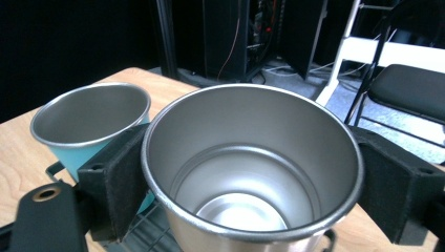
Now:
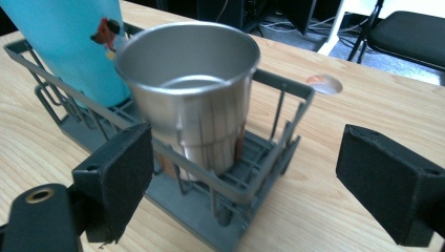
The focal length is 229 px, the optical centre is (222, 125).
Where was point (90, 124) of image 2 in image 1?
hidden
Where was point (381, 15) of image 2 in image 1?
[379, 64]
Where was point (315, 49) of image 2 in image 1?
[316, 93]
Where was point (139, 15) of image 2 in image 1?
[153, 85]
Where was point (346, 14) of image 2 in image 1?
[344, 60]
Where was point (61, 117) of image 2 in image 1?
hidden
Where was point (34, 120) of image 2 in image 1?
hidden
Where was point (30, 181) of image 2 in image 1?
out of view
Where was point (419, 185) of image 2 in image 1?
on the gripper
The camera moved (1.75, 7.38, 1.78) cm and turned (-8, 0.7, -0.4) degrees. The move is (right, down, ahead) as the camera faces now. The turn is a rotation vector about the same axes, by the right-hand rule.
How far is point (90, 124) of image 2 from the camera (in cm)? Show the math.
Same point in image 1: hidden, so can't triangulate
Depth by eye ≈ 24.1 cm
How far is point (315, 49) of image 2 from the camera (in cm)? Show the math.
Same point in image 1: (316, 93)
Lens distortion: small
With the camera's turn undone = (316, 93) rotated by (8, -0.7, 0.4) degrees = (316, 60)
Disparity in y = 60 − 49 = 11 px
Pixels from centre = 60 − 125 = -65 px
Depth = (focal length × move down − pixels from centre × move ahead) ÷ disparity = (229 × 7.38 − (-65) × 1.78) ÷ 11 = (1690.02 − (-115.7)) ÷ 11 = 1805.72 ÷ 11 = 164.2 cm
